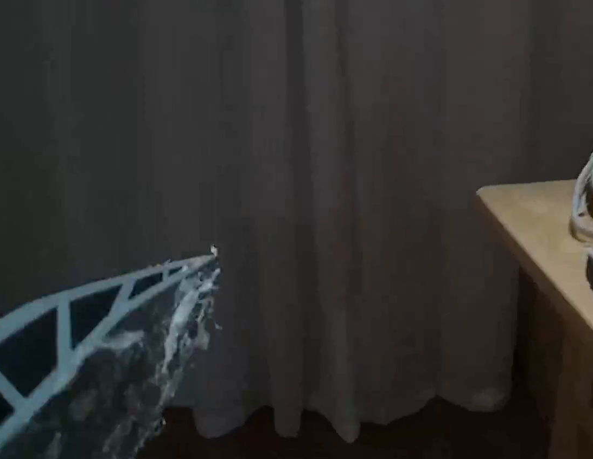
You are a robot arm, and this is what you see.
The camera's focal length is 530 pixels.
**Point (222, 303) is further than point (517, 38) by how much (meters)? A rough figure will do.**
0.24

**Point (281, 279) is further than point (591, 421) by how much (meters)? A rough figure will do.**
0.70

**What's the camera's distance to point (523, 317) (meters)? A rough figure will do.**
1.21

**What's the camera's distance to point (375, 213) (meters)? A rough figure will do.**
1.08

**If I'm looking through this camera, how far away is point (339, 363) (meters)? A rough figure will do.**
1.19

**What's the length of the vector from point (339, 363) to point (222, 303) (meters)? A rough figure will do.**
0.28

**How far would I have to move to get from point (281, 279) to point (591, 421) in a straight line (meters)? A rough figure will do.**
0.76

